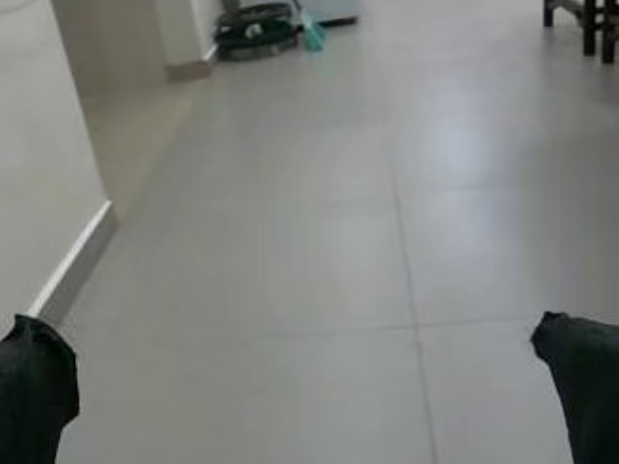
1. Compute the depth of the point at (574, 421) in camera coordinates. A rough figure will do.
99 mm or so.
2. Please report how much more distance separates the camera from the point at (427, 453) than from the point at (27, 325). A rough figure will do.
Just about 890 mm.
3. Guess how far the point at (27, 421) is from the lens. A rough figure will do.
Looks like 85 mm.
